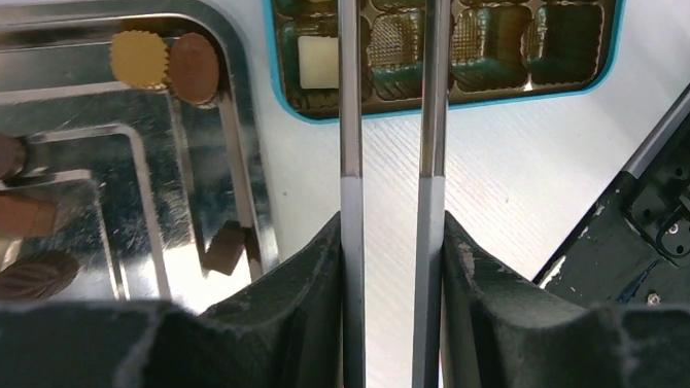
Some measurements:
> To place the chocolate at (41, 273) at the tray at (145, 163), which direction across the image would it travel, left or right?
right
> For moving the chocolate at (41, 273) to the tray at (145, 163), state the direction in the image: up or down.
up
